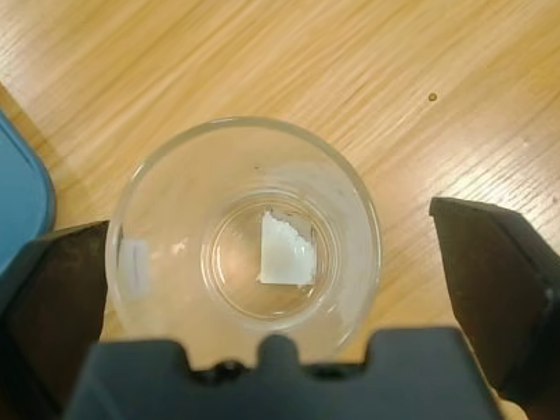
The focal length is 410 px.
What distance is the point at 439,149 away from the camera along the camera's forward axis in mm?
188

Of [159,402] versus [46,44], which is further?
[46,44]

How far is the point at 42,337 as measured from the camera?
79 mm

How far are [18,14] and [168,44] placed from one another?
81 millimetres

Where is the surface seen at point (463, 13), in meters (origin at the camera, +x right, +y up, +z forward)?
(0.083, 0.089, 0.196)

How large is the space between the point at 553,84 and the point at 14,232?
25.9 centimetres

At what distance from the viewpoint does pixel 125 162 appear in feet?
0.66

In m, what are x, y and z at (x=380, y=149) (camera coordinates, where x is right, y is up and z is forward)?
(0.046, 0.027, 0.191)

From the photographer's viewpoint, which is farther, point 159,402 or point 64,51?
point 64,51

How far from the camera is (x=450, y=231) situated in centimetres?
11.2

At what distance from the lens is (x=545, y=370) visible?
0.257 feet

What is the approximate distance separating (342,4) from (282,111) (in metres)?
0.06

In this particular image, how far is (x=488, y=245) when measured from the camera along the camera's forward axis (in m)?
0.09

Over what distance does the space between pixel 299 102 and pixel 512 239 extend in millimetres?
130

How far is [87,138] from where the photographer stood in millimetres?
203

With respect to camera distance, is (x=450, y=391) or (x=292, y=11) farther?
(x=292, y=11)

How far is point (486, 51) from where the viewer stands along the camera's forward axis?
0.19 meters

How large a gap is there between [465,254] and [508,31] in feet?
0.46

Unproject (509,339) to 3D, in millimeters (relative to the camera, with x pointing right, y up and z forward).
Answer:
(47, -27, 83)

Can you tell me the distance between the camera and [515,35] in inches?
7.57

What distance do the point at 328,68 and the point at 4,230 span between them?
0.17m
